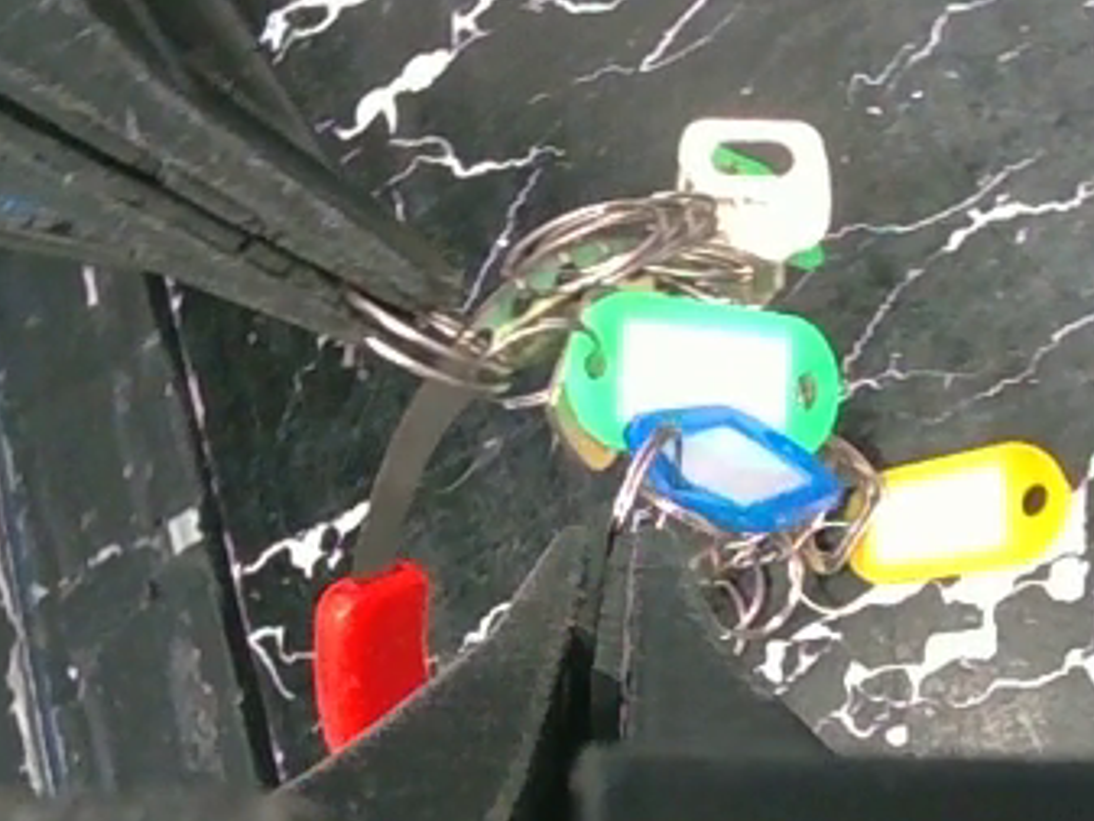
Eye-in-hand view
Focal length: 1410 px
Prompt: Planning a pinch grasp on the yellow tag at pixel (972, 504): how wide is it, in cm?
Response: Around 2.1 cm

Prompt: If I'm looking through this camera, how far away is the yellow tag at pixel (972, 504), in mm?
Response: Around 250 mm

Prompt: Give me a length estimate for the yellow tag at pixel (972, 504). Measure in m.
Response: Around 0.036 m

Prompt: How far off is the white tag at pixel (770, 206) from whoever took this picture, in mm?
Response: Around 213 mm

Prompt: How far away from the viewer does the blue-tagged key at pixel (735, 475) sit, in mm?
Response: Around 197 mm

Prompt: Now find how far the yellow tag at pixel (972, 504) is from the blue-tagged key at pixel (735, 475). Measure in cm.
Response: Around 6.9 cm

